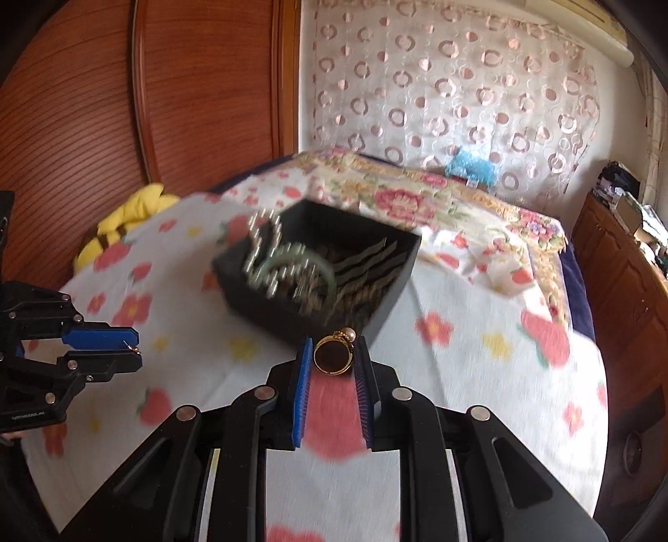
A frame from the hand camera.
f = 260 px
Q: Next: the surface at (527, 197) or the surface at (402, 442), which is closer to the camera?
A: the surface at (402, 442)
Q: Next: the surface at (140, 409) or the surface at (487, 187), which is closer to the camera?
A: the surface at (140, 409)
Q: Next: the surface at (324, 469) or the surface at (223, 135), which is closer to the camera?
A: the surface at (324, 469)
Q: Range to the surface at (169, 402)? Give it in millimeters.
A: 152 millimetres
